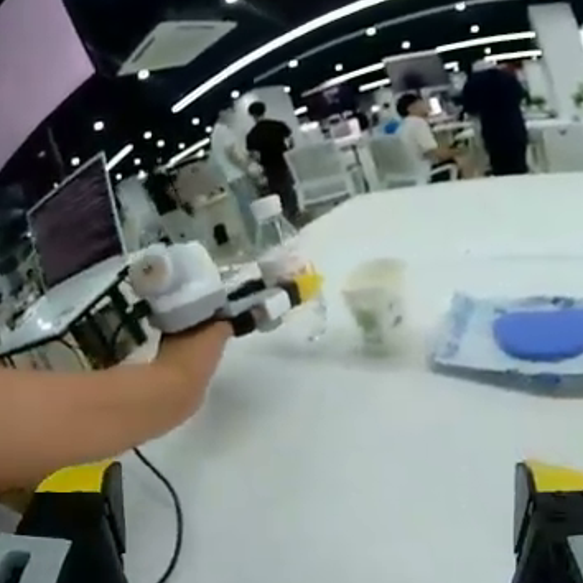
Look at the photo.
**Question:** Relative position in the image: is the paper cup right or left of the white cap at (267, 206)?
**Answer:** right

**Question:** What is the depth of the monitor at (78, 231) relative to the blue disc, as seen from the camera: farther or closer?
**Answer:** farther

**Question:** Right or left? Which way must the monitor be moved for it to appear horizontally centred in the photo?
**Answer:** right

**Question:** The monitor stays put; if you carried the blue disc there, would you move it right or left across the image?
**Answer:** left

